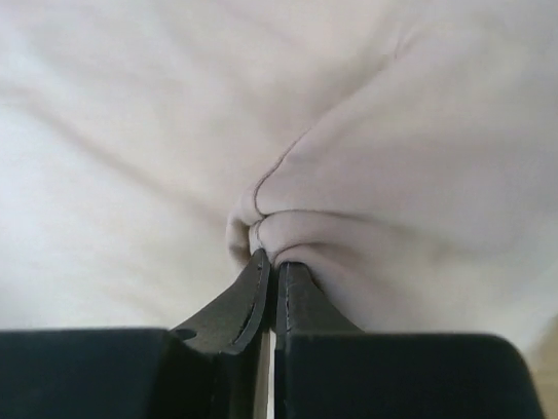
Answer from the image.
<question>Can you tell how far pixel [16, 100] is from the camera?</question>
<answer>23.9 cm</answer>
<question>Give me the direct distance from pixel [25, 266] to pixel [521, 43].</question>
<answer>31.6 cm</answer>
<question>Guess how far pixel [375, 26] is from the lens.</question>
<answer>17.6 cm</answer>
